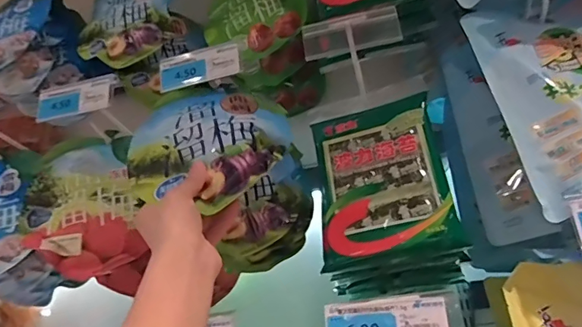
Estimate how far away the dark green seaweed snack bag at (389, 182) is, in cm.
49.7
